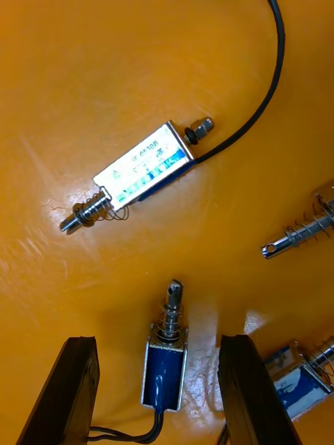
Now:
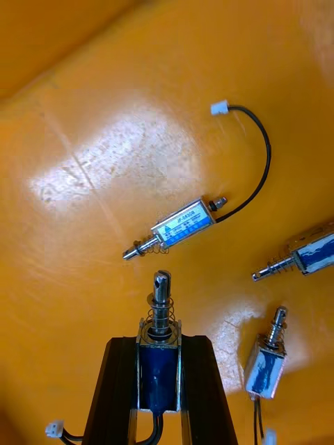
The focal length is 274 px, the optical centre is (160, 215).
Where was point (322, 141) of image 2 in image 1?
out of view
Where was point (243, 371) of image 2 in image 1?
hidden
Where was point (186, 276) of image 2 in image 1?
[160, 256]
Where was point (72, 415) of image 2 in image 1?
out of view
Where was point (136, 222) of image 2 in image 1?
[80, 176]
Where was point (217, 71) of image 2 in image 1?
out of view
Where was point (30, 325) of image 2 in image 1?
out of view
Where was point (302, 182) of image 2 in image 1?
out of view
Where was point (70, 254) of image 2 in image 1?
out of view
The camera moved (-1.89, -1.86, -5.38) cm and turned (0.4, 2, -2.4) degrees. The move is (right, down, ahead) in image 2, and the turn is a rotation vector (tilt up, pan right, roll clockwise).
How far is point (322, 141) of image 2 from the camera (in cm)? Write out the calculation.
In image 1: out of view, so can't triangulate
Depth by eye ≈ 13.2 cm
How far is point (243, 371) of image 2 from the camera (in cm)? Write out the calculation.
In image 1: hidden, so can't triangulate
Depth by eye ≈ 16.6 cm
